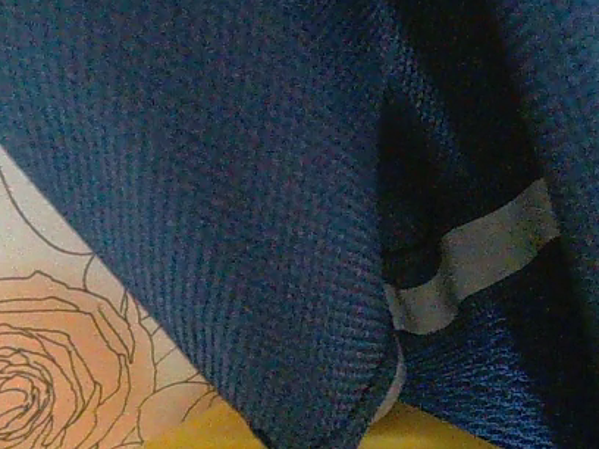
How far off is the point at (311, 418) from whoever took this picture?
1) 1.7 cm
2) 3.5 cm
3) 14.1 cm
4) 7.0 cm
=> 4)
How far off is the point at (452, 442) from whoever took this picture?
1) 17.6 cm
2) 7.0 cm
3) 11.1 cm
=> 2)
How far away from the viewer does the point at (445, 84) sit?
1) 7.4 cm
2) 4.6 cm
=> 1)
